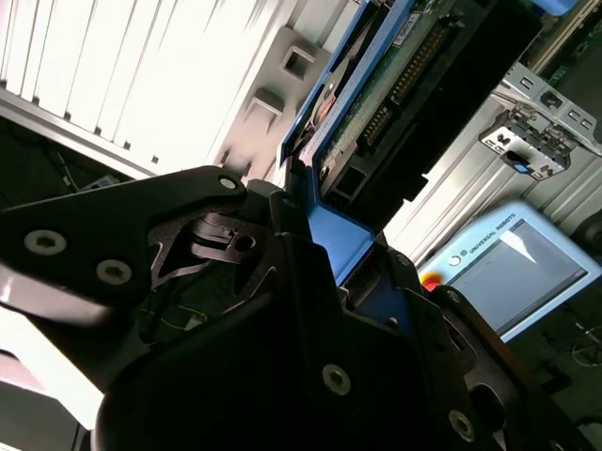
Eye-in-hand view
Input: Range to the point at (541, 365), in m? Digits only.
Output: 1.936
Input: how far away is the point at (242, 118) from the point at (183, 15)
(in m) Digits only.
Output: 0.131
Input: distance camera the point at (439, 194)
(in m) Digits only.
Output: 0.535
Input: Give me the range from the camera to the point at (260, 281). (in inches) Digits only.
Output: 3.9
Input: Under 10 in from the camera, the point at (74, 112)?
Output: No
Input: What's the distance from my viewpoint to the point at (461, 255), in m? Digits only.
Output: 0.546
